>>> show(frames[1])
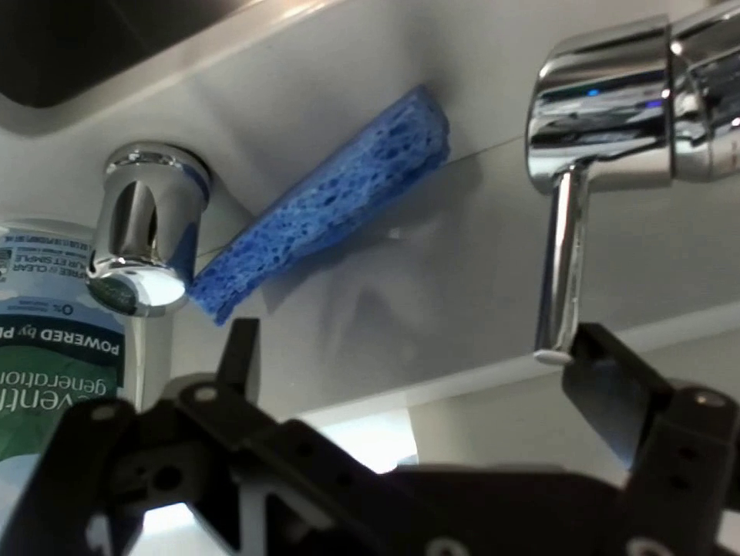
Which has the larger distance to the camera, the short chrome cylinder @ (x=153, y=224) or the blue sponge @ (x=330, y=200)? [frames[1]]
The short chrome cylinder.
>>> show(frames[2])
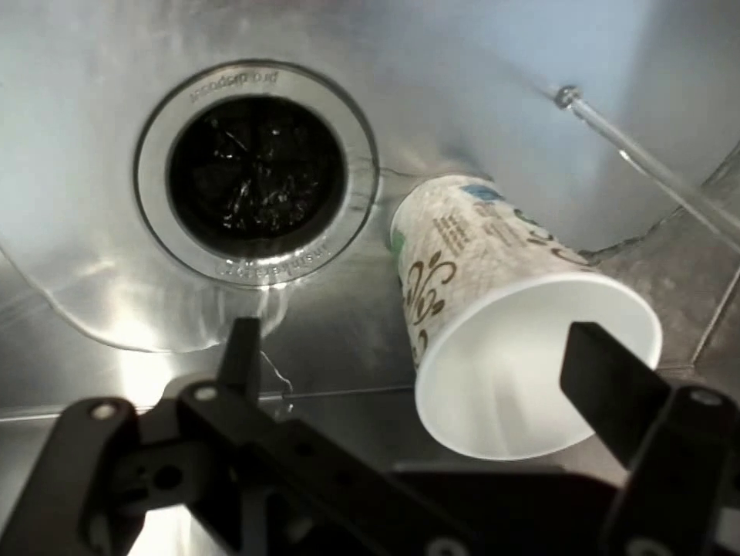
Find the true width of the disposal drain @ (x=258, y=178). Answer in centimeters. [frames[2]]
11.6 cm.
